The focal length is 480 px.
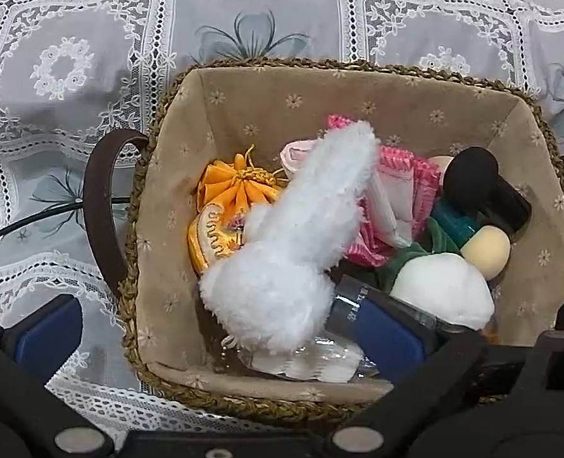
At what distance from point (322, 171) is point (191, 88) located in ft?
0.298

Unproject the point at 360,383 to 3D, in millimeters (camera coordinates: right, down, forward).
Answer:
(37, 71, 209)

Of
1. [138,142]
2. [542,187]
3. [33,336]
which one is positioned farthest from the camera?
[542,187]

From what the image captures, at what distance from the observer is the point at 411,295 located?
0.217 metres

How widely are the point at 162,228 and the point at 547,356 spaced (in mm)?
175

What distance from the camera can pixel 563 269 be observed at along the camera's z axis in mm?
224

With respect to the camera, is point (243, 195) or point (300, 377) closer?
point (300, 377)

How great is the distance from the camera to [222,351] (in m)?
0.233

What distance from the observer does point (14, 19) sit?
261 millimetres

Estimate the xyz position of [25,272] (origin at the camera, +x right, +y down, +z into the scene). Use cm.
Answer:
(-14.5, 2.7, 24.1)

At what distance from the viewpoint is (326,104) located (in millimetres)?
265

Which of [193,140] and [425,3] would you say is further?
[425,3]

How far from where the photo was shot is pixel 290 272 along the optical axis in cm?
18.8

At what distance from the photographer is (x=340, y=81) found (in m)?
0.256

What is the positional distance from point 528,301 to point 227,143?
0.658ft

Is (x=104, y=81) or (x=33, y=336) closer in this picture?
(x=33, y=336)

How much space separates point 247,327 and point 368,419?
122 mm

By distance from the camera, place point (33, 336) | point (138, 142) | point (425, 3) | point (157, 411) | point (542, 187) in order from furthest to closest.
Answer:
point (425, 3), point (542, 187), point (138, 142), point (157, 411), point (33, 336)

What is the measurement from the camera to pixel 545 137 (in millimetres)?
248

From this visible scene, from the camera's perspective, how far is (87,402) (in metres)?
0.196

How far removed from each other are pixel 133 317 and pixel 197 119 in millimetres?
121

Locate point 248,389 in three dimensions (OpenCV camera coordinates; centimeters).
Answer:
(-1.2, 6.5, 18.4)

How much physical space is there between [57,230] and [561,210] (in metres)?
0.299
